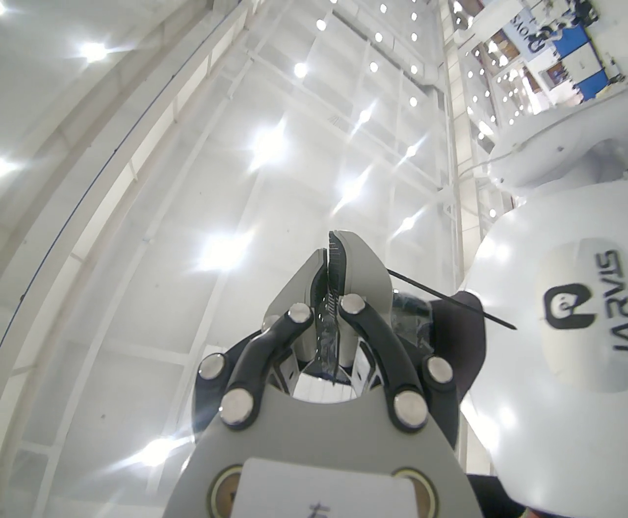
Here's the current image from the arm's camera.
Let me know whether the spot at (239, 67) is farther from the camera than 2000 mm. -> yes
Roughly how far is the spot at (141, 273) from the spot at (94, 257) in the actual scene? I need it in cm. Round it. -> 73 cm
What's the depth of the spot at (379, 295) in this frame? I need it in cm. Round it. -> 10 cm
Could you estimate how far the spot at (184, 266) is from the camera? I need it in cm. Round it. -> 362 cm
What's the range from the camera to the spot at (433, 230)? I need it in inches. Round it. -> 190 in
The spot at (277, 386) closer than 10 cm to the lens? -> yes
